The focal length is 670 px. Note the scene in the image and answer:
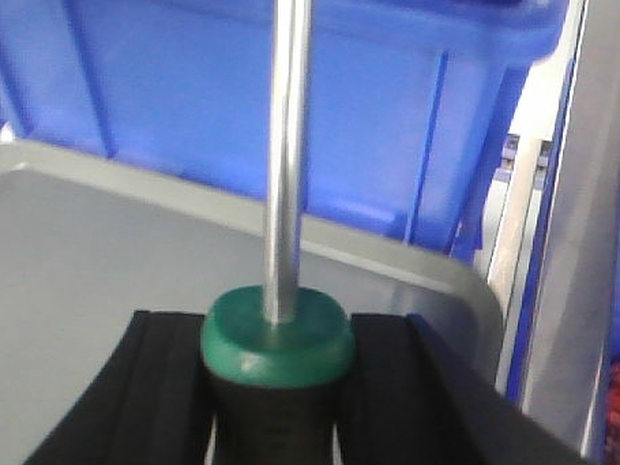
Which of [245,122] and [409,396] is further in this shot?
[245,122]

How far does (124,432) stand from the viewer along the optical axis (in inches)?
3.32

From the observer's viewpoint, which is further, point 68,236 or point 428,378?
point 68,236

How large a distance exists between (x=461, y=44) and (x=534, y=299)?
15.4 centimetres

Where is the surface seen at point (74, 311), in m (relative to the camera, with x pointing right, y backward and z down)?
(-0.130, -0.372, 0.043)

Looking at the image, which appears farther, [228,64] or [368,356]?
[228,64]

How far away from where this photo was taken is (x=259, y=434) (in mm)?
101

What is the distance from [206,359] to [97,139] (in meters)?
0.358

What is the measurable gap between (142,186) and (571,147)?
277mm

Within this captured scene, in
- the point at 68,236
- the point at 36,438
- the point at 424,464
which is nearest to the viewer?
the point at 424,464

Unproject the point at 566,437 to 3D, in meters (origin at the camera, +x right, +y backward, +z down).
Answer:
(0.114, -0.315, 0.090)

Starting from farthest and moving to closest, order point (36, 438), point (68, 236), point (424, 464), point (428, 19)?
point (68, 236) > point (36, 438) > point (428, 19) > point (424, 464)

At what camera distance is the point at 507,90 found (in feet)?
1.032

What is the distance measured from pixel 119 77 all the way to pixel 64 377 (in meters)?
0.169

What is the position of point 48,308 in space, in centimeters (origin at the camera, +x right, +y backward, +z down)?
(-14.4, -37.3, 4.2)

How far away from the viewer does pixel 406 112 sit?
32.8cm

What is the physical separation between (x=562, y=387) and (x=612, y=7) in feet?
1.208

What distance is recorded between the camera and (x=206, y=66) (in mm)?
352

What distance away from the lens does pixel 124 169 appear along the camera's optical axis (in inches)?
16.91

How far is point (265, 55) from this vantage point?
1.092ft

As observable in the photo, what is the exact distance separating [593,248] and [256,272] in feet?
0.620

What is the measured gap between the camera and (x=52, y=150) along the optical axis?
44.3 centimetres

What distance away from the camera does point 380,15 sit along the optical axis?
0.918ft
